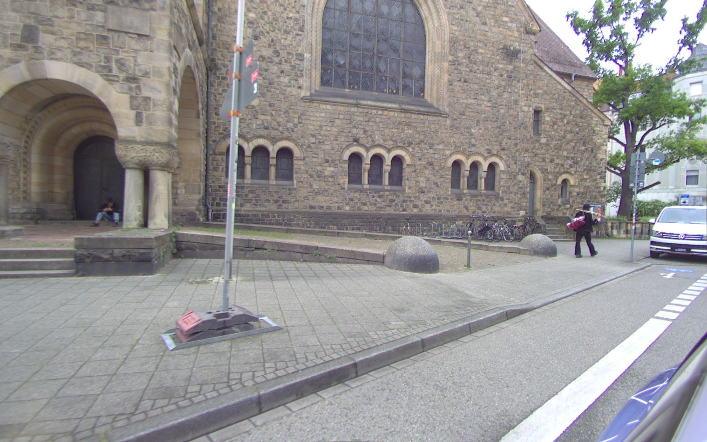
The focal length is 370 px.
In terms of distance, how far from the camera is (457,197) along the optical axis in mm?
18044

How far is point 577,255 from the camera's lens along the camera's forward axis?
12.8 metres

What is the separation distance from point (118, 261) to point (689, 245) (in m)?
16.6

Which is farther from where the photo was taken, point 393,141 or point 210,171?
point 393,141

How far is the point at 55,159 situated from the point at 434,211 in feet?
49.7

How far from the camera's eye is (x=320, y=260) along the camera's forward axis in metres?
8.66

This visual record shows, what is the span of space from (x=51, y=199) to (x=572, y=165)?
2483cm

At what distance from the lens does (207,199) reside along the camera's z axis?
14.8 m

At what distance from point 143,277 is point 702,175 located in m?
59.6

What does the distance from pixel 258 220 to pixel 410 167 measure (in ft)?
24.4

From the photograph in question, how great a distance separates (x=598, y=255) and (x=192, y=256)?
13.4 meters

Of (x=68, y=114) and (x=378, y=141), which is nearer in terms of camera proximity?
(x=68, y=114)

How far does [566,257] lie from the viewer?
1235 cm

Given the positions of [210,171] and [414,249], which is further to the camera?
[210,171]

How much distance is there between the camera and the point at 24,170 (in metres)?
11.8

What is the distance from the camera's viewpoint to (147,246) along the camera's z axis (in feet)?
21.1

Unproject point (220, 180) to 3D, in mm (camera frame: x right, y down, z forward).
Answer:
(-5297, -1450, 15071)

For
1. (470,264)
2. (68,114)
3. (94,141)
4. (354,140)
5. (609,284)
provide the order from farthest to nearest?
(354,140) → (94,141) → (68,114) → (470,264) → (609,284)

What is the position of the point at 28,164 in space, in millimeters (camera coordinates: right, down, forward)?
(-10397, -1628, 11879)

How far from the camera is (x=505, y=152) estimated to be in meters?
18.8

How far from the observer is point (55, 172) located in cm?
1241

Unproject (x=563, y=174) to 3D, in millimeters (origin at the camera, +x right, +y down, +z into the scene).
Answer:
(12386, -2340, 21085)

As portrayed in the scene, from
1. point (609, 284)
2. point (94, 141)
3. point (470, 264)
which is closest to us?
point (609, 284)
